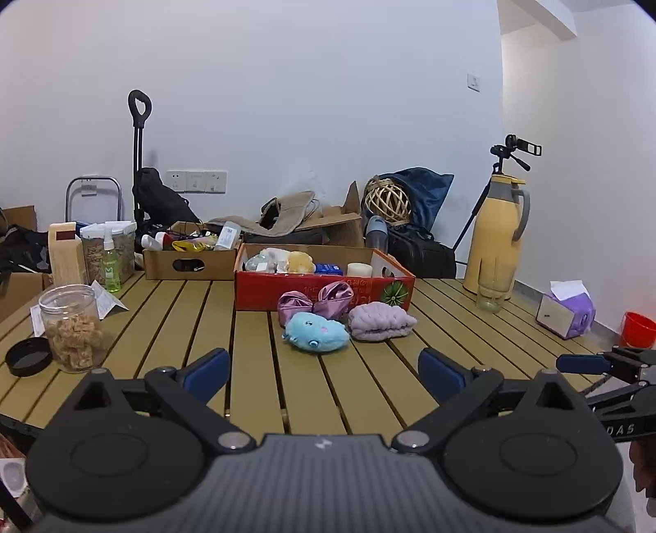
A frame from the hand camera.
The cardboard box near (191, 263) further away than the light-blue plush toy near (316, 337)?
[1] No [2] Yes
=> 2
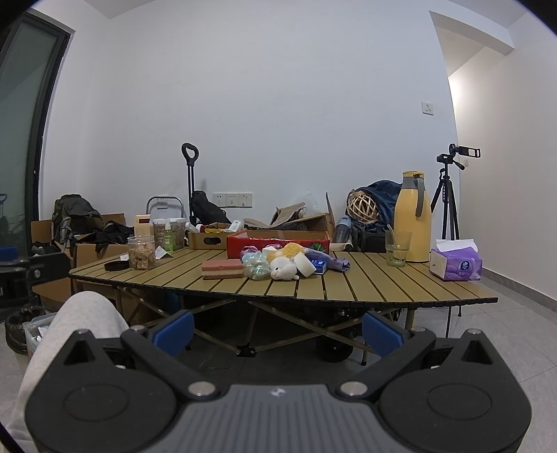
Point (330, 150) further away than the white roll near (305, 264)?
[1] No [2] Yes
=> 2
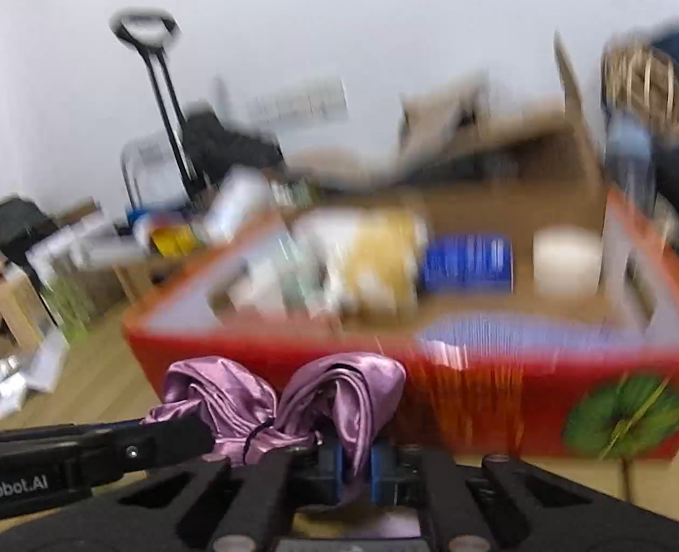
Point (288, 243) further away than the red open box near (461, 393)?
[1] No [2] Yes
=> 2
